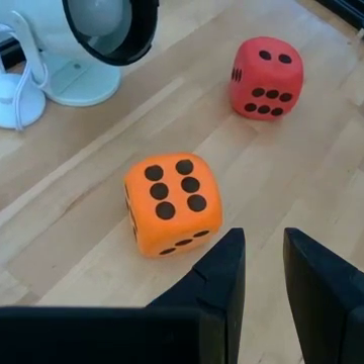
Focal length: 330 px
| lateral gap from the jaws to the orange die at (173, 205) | 6.4 centimeters left |
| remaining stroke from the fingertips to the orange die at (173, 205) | 18.7 centimeters |
